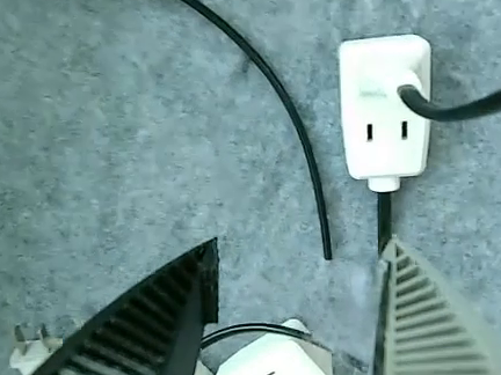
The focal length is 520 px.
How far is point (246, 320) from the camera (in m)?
0.238
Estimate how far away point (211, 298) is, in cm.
12.2
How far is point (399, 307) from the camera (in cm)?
10.0
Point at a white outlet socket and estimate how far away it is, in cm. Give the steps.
Pixel: (384, 125)
Opposite edges: (383, 37), (390, 192)
Apparent size = √((390 − 383)² + (192 − 37)²) = 155 px
Physical size ≈ 5.6 cm
Depth = focal length × physical size ÷ apparent size = 520 × 5.6 ÷ 155 = 18.8 cm
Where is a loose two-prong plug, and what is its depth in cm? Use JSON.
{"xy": [29, 347], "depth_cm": 26.6}
